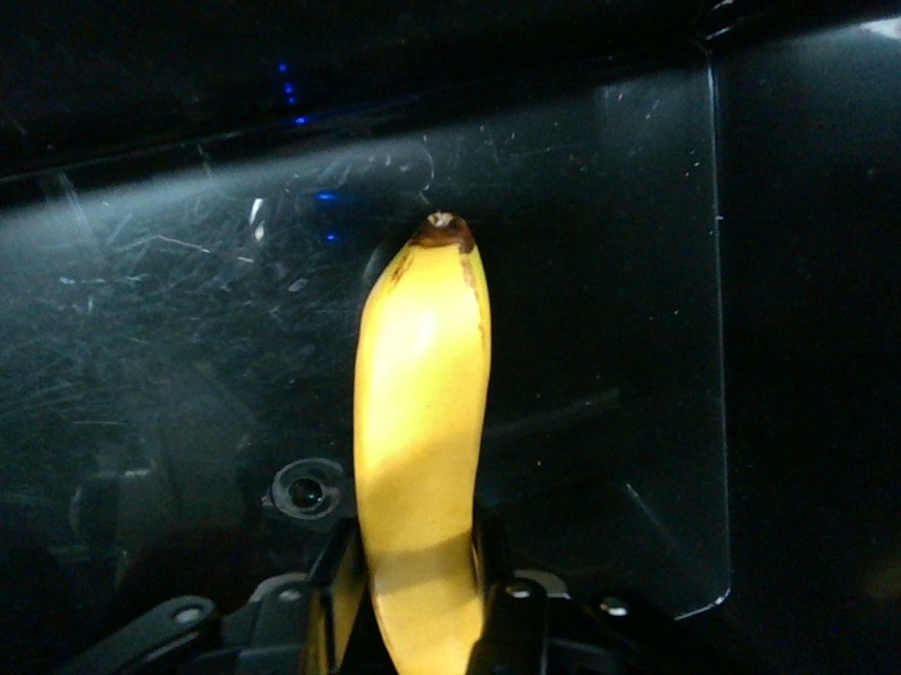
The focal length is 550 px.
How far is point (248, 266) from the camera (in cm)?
15.0
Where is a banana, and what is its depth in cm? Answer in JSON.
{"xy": [424, 350], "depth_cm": 12.6}
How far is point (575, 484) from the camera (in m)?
0.194
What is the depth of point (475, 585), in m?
0.149
